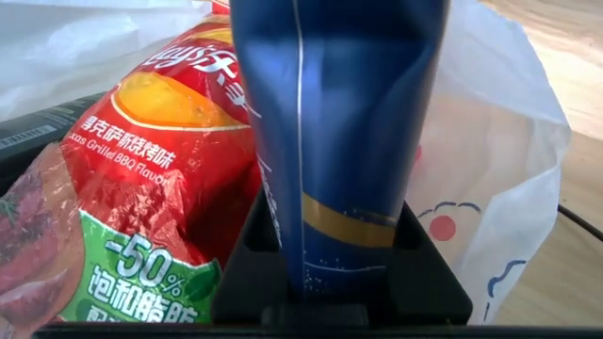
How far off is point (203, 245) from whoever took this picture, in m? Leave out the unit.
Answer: 0.103
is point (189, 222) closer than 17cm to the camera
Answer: Yes.
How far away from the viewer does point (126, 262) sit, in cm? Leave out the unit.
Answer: 9.7
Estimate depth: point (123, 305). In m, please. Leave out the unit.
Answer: 0.094
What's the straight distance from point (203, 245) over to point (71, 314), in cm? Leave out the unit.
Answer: 4.3
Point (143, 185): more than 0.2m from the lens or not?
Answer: No.
